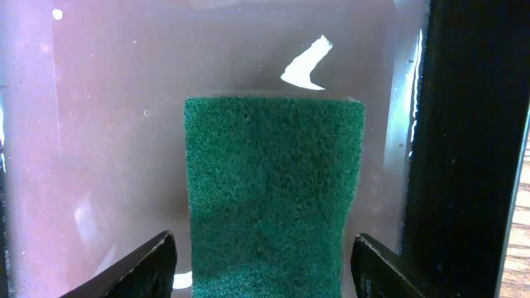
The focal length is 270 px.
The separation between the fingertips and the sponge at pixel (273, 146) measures 4 centimetres.
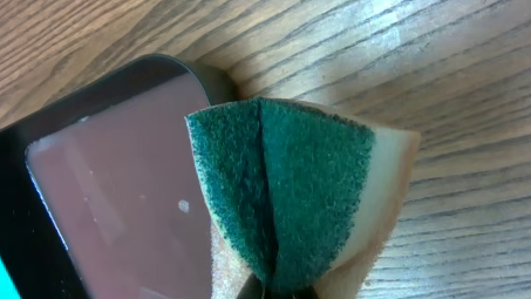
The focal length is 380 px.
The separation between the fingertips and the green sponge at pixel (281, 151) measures 4 centimetres.
